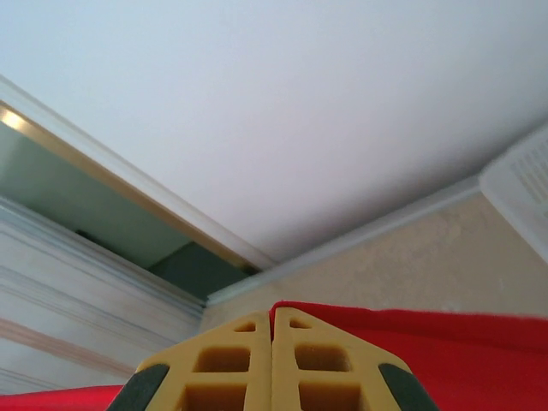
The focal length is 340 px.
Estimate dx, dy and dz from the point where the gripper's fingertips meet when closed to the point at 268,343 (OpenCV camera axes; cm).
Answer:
(-0.1, -0.4, -2.2)

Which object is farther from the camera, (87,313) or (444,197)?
(87,313)

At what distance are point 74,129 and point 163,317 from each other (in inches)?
23.45

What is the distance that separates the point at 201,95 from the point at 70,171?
2.849 meters

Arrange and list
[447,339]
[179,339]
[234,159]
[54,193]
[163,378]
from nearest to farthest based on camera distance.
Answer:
1. [163,378]
2. [447,339]
3. [234,159]
4. [179,339]
5. [54,193]

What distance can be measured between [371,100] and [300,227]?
0.392m

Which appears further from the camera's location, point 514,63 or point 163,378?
point 514,63

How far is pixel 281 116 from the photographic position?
651 mm

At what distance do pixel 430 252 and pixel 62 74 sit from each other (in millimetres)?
766

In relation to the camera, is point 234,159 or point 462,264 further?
point 234,159

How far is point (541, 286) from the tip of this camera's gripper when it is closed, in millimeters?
522

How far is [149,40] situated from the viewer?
22.54 inches

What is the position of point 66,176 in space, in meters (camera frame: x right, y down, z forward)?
(-1.855, -0.240, 3.020)

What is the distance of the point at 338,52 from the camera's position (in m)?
0.549

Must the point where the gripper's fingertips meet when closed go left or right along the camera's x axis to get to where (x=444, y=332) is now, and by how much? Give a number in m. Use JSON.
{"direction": "right", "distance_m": 0.082}

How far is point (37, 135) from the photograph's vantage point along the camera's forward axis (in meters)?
0.745

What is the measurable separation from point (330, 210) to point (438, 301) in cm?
33.9

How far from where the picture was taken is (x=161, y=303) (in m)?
1.042

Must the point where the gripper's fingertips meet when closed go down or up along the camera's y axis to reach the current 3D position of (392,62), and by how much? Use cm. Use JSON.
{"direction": "up", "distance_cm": 26.5}

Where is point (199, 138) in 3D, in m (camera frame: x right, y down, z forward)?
(-0.153, -0.138, 0.716)

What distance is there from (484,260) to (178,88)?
0.607 m

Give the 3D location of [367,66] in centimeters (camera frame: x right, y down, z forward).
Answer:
(16.0, -22.9, 56.0)

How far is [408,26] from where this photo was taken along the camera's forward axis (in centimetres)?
50.9

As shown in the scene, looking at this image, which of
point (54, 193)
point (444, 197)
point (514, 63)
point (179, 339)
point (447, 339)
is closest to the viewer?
point (447, 339)

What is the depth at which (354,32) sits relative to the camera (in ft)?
1.722

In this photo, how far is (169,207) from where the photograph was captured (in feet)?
2.923

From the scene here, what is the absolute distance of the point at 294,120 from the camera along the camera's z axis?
653mm
